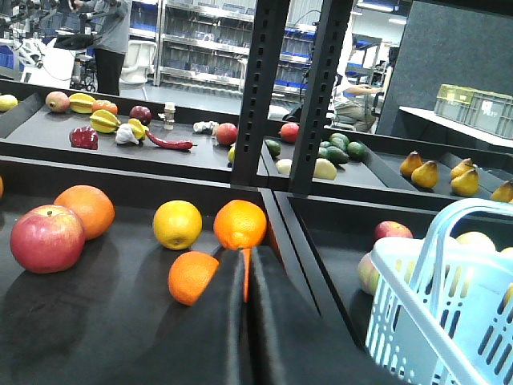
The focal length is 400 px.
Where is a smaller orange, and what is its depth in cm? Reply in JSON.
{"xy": [192, 277], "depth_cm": 52.3}
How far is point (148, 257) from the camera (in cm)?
64.8
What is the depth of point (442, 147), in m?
1.68
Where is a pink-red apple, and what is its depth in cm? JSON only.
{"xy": [46, 238], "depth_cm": 53.1}
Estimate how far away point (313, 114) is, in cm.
80.3
